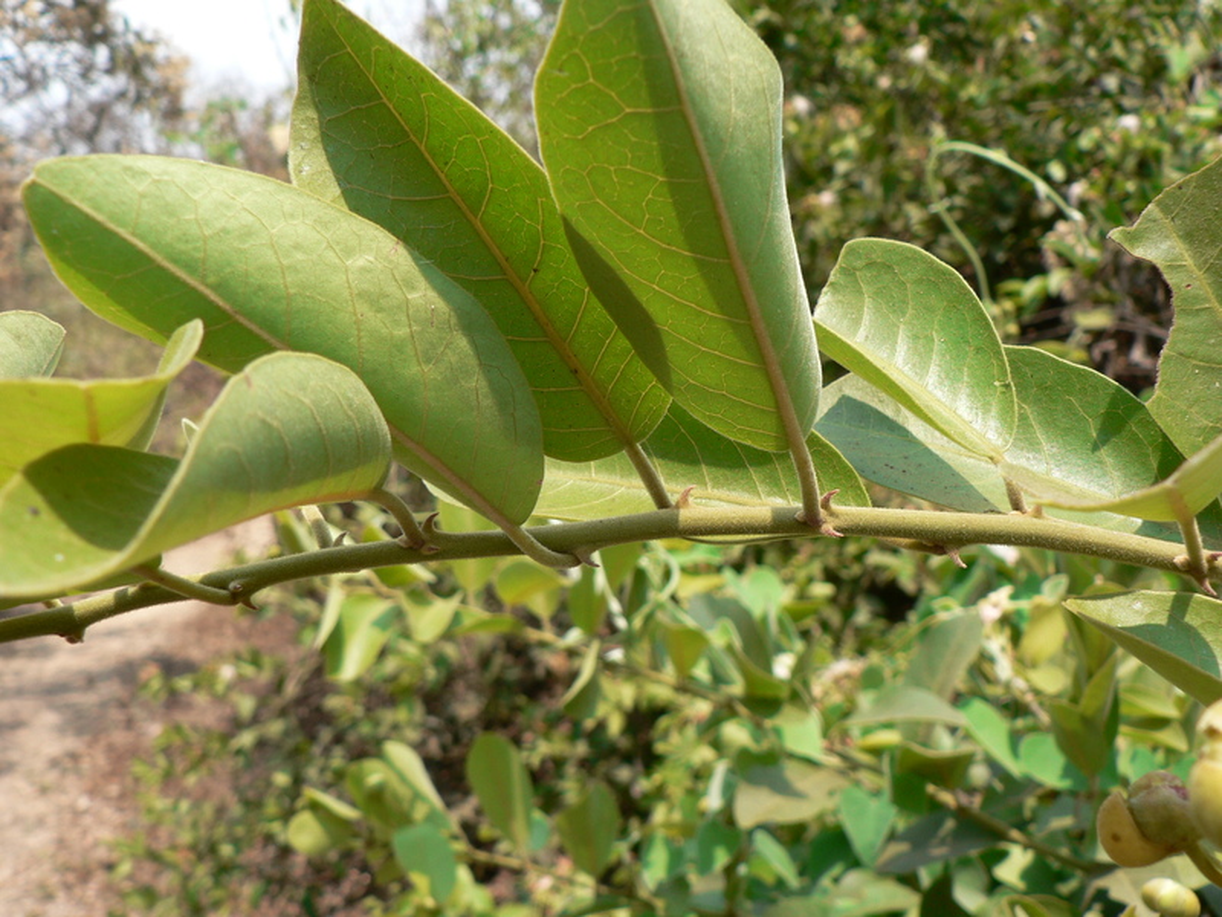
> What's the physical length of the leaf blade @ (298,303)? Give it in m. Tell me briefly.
0.08 m or so.
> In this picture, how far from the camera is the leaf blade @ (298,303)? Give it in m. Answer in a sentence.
It's 0.18 m away.
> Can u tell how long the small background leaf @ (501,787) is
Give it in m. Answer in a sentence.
It comes to about 0.05 m.
